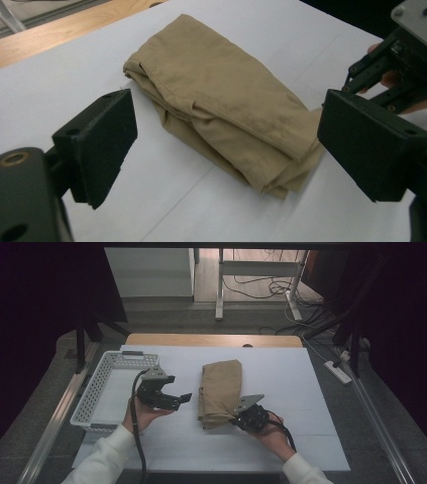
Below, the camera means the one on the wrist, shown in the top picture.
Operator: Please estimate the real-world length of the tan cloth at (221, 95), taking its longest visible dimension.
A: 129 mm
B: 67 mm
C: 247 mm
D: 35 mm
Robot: C: 247 mm
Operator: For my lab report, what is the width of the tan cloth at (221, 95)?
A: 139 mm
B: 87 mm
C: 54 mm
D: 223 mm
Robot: A: 139 mm
